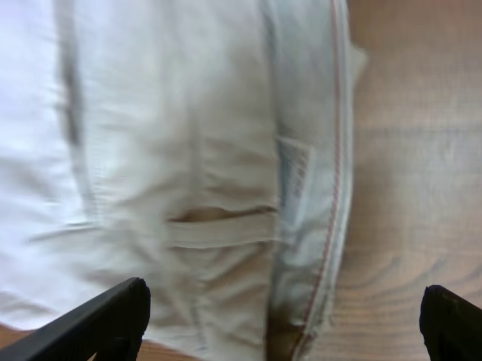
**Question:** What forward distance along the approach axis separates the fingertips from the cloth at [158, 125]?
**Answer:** I'd say 8.0 cm.

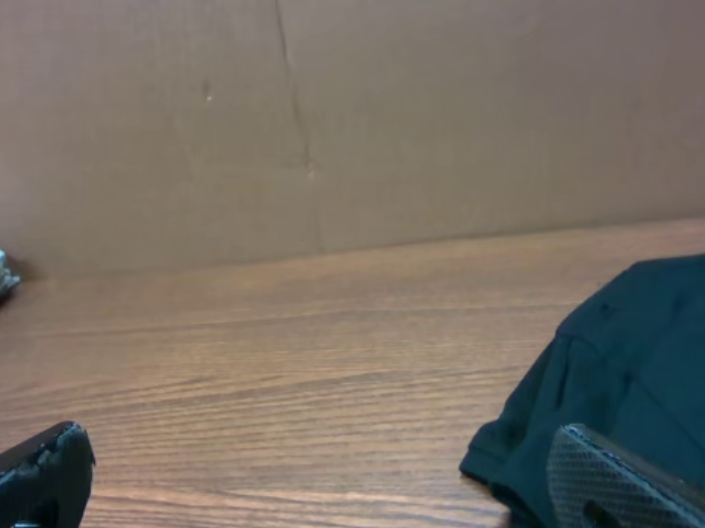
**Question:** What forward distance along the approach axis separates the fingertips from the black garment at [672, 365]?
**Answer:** I'd say 19.2 cm.

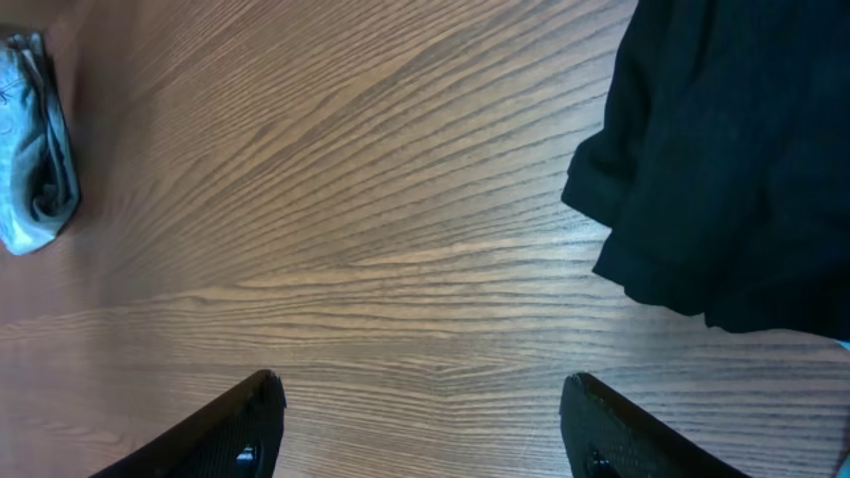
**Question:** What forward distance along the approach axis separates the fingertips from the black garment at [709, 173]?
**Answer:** I'd say 8.7 cm.

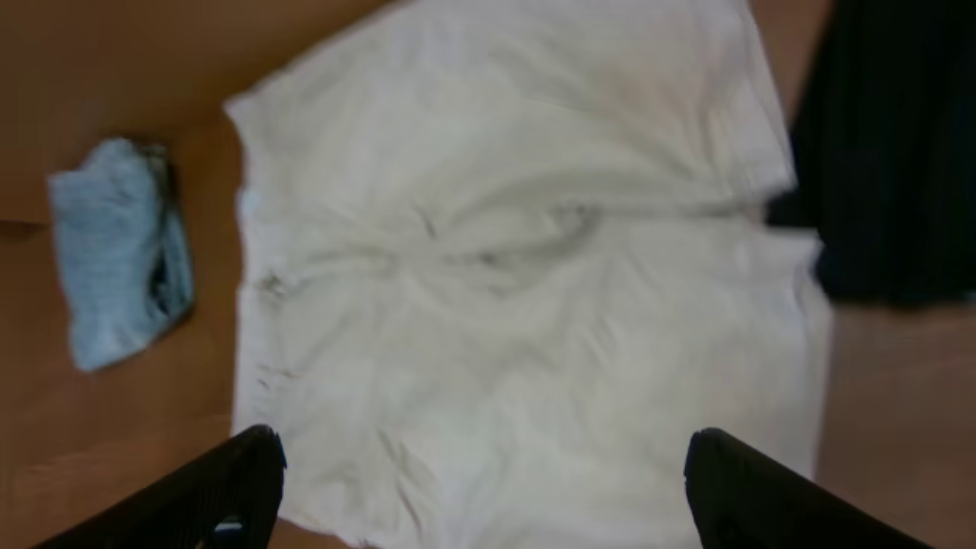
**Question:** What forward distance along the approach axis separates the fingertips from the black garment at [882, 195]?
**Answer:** I'd say 20.4 cm.

